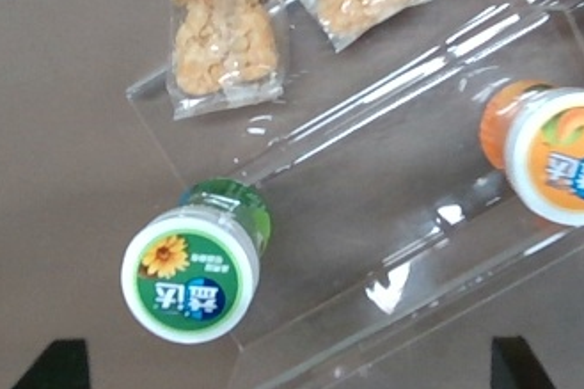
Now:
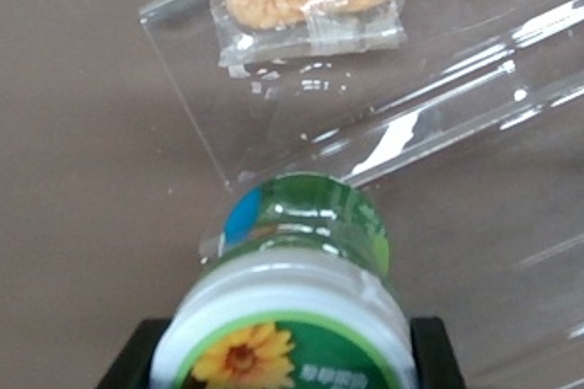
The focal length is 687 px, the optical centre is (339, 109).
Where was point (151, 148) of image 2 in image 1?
[141, 179]
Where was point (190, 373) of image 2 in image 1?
[141, 262]
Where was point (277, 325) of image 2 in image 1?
[178, 236]
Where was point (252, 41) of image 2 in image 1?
[193, 103]
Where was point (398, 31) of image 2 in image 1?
[278, 89]
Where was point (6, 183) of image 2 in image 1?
[47, 211]
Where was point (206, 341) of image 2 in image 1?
[147, 246]
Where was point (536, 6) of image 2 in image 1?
[382, 64]
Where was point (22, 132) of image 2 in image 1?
[56, 176]
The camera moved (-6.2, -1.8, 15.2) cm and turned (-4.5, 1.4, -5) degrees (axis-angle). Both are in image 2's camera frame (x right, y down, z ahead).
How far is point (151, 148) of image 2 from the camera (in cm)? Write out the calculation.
In image 1: (141, 179)
Lens distortion: small
Corrected for the turn = (141, 179) rotated by (4.5, -1.4, 5) degrees = (120, 107)
Disparity in y = 107 - 148 = -41 px
Pixels from centre = 107 - 109 = -2 px
Depth = (focal length * move down - pixels from centre * move ahead) / disparity = (687 * (-1.8) - (-2) * 15.2) / (-41) = (-1236.6 - (-30.4)) / (-41) = -1206.2 / (-41) = 29.4 cm
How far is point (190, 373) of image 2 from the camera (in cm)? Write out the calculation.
In image 1: (141, 262)
Lens distortion: small
Corrected for the turn = (141, 262) rotated by (4.5, -1.4, 5) degrees = (115, 189)
Disparity in y = 189 - 373 = -184 px
Pixels from centre = 189 - 109 = 80 px
Depth = (focal length * move down - pixels from centre * move ahead) / disparity = (687 * (-1.8) - 80 * 15.2) / (-184) = (-1236.6 - 1216) / (-184) = -2452.6 / (-184) = 13.3 cm
